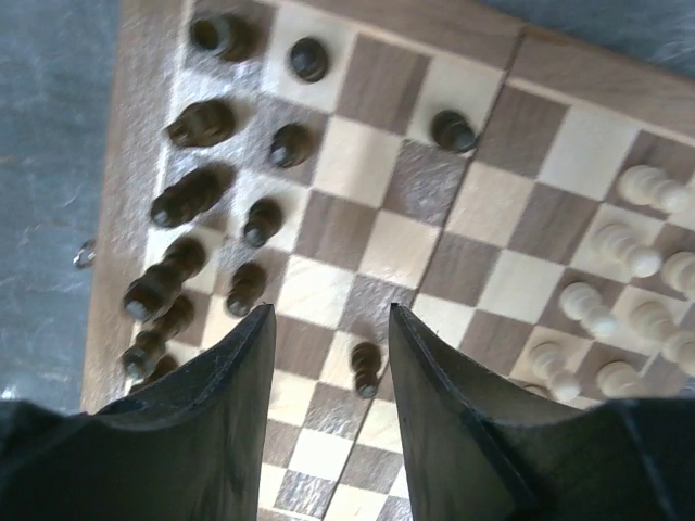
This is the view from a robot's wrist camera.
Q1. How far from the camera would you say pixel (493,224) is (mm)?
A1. 198mm.

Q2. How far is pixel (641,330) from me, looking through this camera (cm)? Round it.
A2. 21cm.

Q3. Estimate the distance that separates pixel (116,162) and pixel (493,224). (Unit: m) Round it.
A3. 0.16m.

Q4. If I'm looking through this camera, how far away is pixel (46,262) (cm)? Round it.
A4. 23cm.

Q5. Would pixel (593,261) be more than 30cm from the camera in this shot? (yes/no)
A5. No.

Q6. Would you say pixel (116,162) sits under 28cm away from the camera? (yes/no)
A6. Yes.

